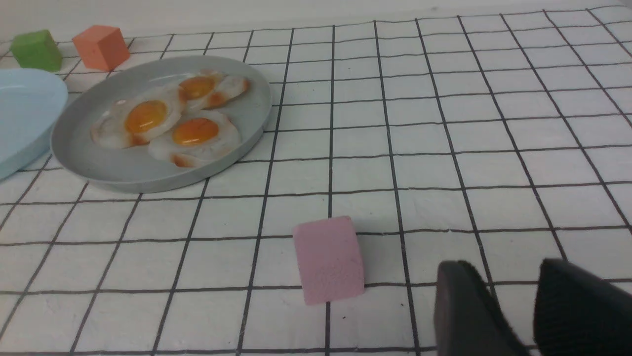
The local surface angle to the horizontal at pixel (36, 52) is 90°.
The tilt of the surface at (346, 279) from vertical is 1°.
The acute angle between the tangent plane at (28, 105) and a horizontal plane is 1°.
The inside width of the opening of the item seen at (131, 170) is 17.5 centimeters.
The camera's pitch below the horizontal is 43°.
